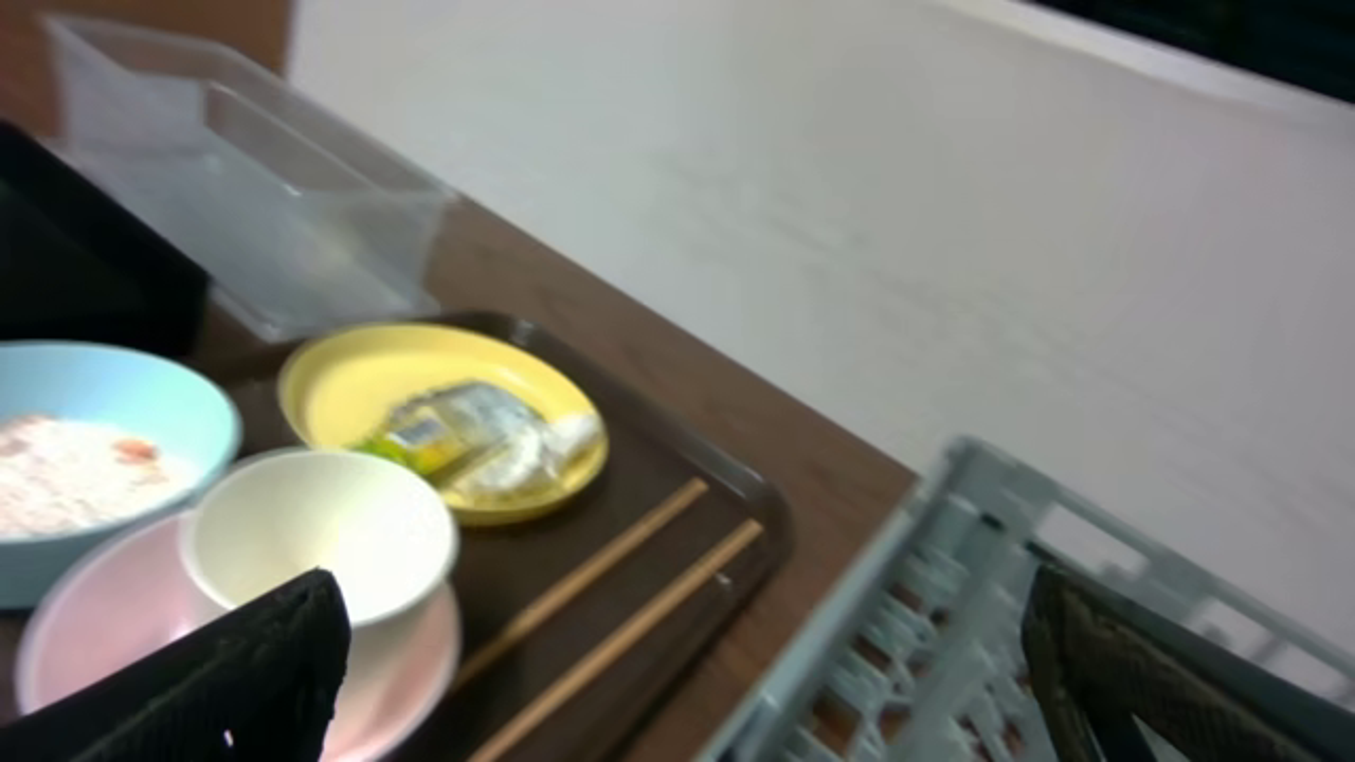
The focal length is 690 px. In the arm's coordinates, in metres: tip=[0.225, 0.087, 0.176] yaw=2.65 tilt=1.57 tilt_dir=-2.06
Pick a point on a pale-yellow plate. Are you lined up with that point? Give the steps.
Pale-yellow plate: pixel (354, 371)
Going straight down, the gripper lands: below the picture
Error right in the picture ≈ -0.153 m
Error up in the picture ≈ 0.314 m
Picture right, in the arm's axes = (cos(yaw), sin(yaw)) = (cos(2.65), sin(2.65)) = (-0.882, 0.472)
Picture up, in the arm's axes = (-sin(yaw), cos(yaw)) = (-0.472, -0.882)
Move = error right * picture right + error up * picture up = -0.153 * (-0.882, 0.472) + 0.314 * (-0.472, -0.882) = (-0.013, -0.349) m
New position = tip + move = (0.225, 0.087) + (-0.013, -0.349) = (0.212, -0.262) m
Distance to move = sqrt((-0.013)^2 + (-0.349)^2) = 0.349 m
Lined up (within 0.02 m)? 0.349 >= 0.02, so no
